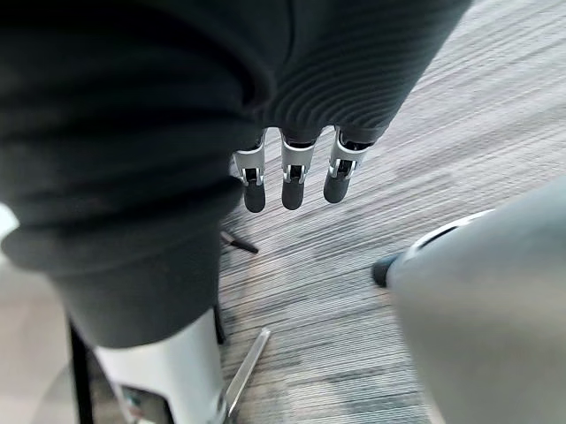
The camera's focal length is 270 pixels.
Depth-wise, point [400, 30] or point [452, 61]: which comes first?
point [400, 30]

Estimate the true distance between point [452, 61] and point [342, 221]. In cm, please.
40.5 centimeters

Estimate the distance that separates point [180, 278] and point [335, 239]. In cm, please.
57.4 centimeters

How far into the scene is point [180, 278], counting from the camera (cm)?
6.1 centimeters

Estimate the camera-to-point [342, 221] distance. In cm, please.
61.0 centimeters

